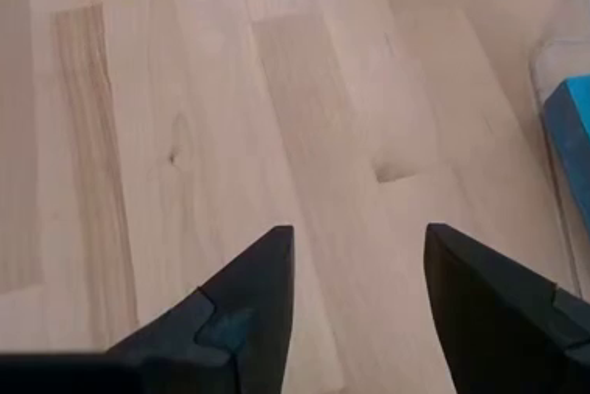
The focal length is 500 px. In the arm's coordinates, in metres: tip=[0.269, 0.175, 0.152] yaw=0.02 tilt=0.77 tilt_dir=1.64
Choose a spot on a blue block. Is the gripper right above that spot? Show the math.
Blue block: pixel (578, 114)
Where the gripper would land: (359, 327)
Gap right in the image ≈ 0.121 m
Gap up in the image ≈ 0.108 m
Image right, in the arm's axes = (cos(yaw), sin(yaw)) = (cos(0.02), sin(0.02)) = (1.000, 0.020)
Image up, in the arm's axes = (-sin(yaw), cos(yaw)) = (-0.020, 1.000)
Move = gap right * image right + gap up * image up = 0.121 * (1.000, 0.020) + 0.108 * (-0.020, 1.000) = (0.119, 0.110) m
Goal = tip + move = (0.269, 0.175) + (0.119, 0.110) = (0.388, 0.285) m
Length of the move = sqrt(0.119^2 + 0.110^2) = 0.162 m
Lined up (within 0.02 m)? 0.162 >= 0.02, so no
